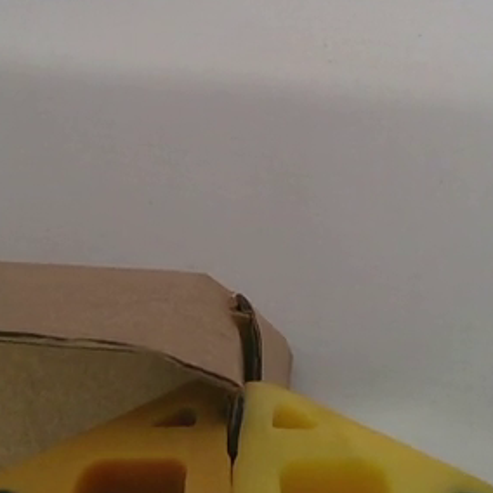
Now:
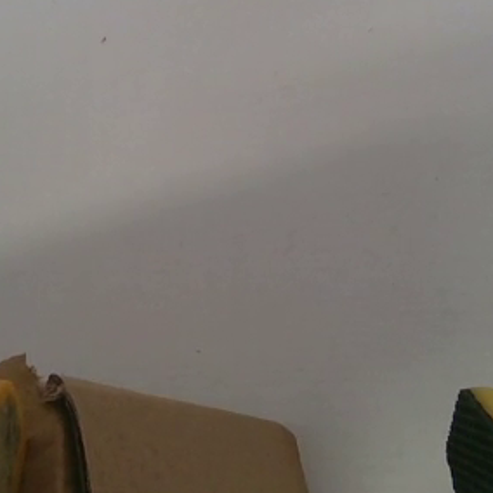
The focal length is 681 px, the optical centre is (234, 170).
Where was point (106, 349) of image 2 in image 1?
[105, 240]
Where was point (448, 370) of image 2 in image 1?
[408, 338]
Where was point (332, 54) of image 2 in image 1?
[380, 43]
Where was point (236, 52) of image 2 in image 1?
[294, 11]
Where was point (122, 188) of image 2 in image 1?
[154, 98]
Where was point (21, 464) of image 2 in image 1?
on the gripper
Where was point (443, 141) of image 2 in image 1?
[455, 150]
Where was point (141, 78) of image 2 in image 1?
[197, 3]
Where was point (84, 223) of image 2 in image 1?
[109, 119]
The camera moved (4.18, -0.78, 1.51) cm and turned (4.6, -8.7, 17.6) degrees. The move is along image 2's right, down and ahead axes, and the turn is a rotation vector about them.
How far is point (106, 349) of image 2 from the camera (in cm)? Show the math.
In image 1: (105, 240)
Lens distortion: small
Without the rotation = (105, 240) rotated by (-4.6, 8.7, -17.6) degrees = (243, 314)
Disparity in x = 243 − 106 = 137 px
Pixels from centre = 243 − 234 = 9 px
Depth = (focal length × move right − pixels from centre × move ahead) ÷ disparity = (681 × 4.18 − 9 × 1.51) ÷ 137 = (2846.58 − 13.59) ÷ 137 = 2832.99 ÷ 137 = 20.7 cm
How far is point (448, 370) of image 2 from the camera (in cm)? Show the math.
In image 1: (408, 338)
Lens distortion: small
Without the rotation = (408, 338) rotated by (-4.6, 8.7, -17.6) degrees = (583, 326)
Disparity in x = 583 − 448 = 135 px
Pixels from centre = 583 − 234 = 349 px
Depth = (focal length × move right − pixels from centre × move ahead) ÷ disparity = (681 × 4.18 − 349 × 1.51) ÷ 135 = (2846.58 − 526.99) ÷ 135 = 2319.59 ÷ 135 = 17.2 cm
